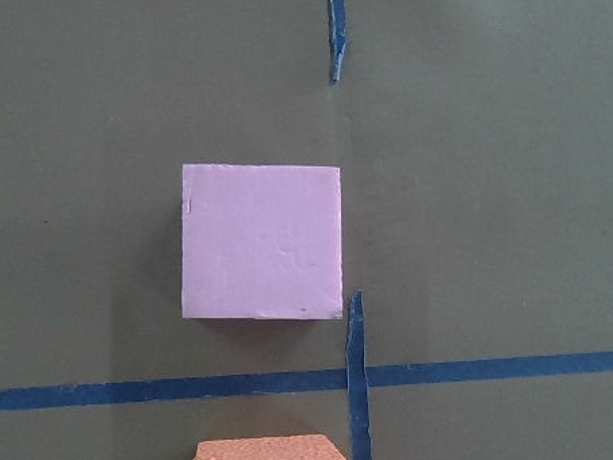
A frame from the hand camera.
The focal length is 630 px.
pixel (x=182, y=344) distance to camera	29 centimetres
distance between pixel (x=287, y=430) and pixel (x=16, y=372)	13 centimetres
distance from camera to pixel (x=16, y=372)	28 centimetres
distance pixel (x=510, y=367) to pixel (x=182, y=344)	16 centimetres
